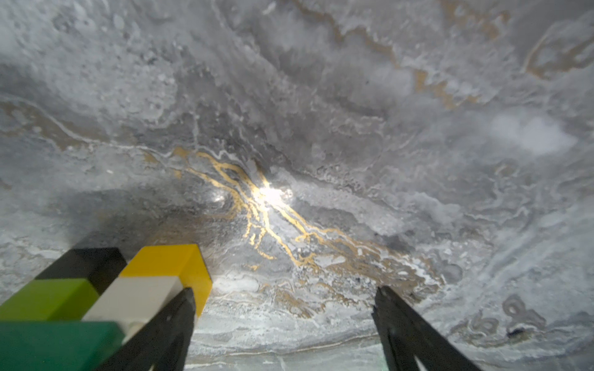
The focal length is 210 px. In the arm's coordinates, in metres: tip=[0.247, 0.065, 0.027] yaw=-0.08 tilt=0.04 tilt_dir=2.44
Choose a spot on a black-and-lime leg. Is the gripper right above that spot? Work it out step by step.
Black-and-lime leg: at (73, 279)
Spot straight below the gripper: (290, 262)
Offset right in the picture ≈ -0.103 m
Offset up in the picture ≈ 0.004 m
Picture right, in the arm's axes = (cos(yaw), sin(yaw)) = (cos(-0.08), sin(-0.08)) = (0.997, -0.080)
Picture up, in the arm's axes = (-sin(yaw), cos(yaw)) = (0.080, 0.997)
Move = offset right · picture right + offset up · picture up = -0.103 · (0.997, -0.080) + 0.004 · (0.080, 0.997) = (-0.102, 0.012) m
Goal = tip + move = (0.247, 0.065) + (-0.102, 0.012) = (0.145, 0.077) m
Distance to move = √((-0.102)² + 0.012²) = 0.103 m
Lined up (within 0.02 m)? 0.103 ≥ 0.02, so no
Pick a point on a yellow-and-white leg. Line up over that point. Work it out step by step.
Yellow-and-white leg: at (161, 271)
Spot straight below the gripper: (290, 262)
Offset right in the picture ≈ -0.059 m
Offset up in the picture ≈ 0.010 m (as if seen from straight overhead; perspective puts the point's pixel below the landing spot)
Picture right, in the arm's axes = (cos(yaw), sin(yaw)) = (cos(-0.08), sin(-0.08)) = (0.997, -0.080)
Picture up, in the arm's axes = (-sin(yaw), cos(yaw)) = (0.080, 0.997)
Move = offset right · picture right + offset up · picture up = -0.059 · (0.997, -0.080) + 0.010 · (0.080, 0.997) = (-0.058, 0.015) m
Goal = tip + move = (0.247, 0.065) + (-0.058, 0.015) = (0.189, 0.080) m
Distance to move = √((-0.058)² + 0.015²) = 0.060 m
Lined up before the move (within 0.02 m)? 0.060 ≥ 0.02, so no
